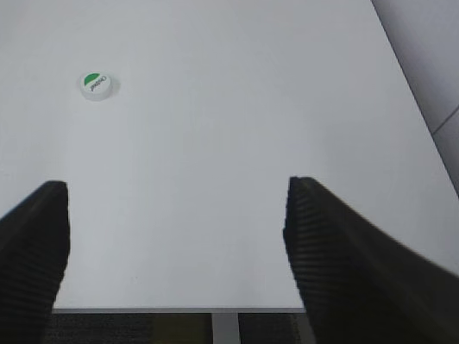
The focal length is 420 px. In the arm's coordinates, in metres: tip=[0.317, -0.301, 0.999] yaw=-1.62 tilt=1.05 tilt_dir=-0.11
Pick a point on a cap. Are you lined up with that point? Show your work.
Cap: pixel (97, 84)
Where the gripper would land, going straight down: (142, 342)
Error right in the picture ~ -0.054 m
Error up in the picture ~ 0.231 m
Picture right, in the arm's axes = (cos(yaw), sin(yaw)) = (cos(-1.62), sin(-1.62)) = (-0.049, -0.999)
Picture up, in the arm's axes = (-sin(yaw), cos(yaw)) = (0.999, -0.049)
Move = error right * picture right + error up * picture up = -0.054 * (-0.049, -0.999) + 0.231 * (0.999, -0.049) = (0.233, 0.043) m
New position = tip + move = (0.317, -0.301) + (0.233, 0.043) = (0.550, -0.258) m
Length of the move = sqrt(0.233**2 + 0.043**2) = 0.237 m
Lined up (within 0.02 m)? 0.237 >= 0.02, so no
